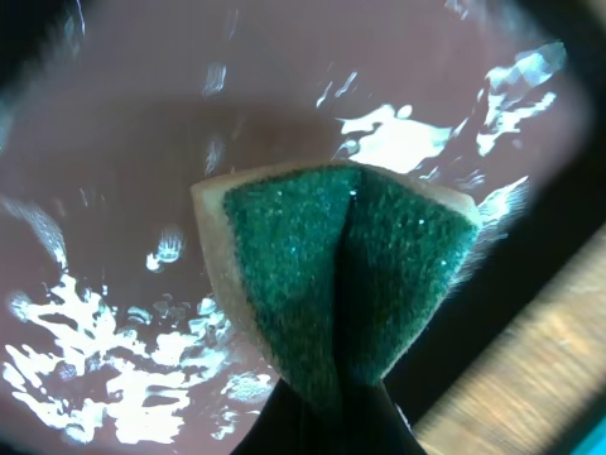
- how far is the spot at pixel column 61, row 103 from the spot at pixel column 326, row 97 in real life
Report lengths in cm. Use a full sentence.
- The straight-line distance between the spot at pixel column 326, row 97 and the spot at pixel column 61, row 103 is 9.1 cm.
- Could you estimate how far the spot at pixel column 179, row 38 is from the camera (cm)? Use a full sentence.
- The scene depth at the spot at pixel column 179, row 38 is 14.1 cm.
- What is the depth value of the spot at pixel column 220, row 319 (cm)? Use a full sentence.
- From where the picture was taken, the spot at pixel column 220, row 319 is about 17.2 cm away.
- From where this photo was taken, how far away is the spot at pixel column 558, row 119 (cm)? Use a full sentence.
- By my estimate, the spot at pixel column 558, row 119 is 16.5 cm from the camera.
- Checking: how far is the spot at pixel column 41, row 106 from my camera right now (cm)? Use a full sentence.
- The distance between the camera and the spot at pixel column 41, row 106 comes out to 14.2 cm.
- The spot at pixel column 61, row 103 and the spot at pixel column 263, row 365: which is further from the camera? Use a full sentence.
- Depth comparison of the spot at pixel column 61, row 103 and the spot at pixel column 263, row 365: the farther is the spot at pixel column 263, row 365.
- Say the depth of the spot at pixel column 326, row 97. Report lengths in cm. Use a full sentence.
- Seen from the camera, the spot at pixel column 326, row 97 lies at a depth of 15.2 cm.
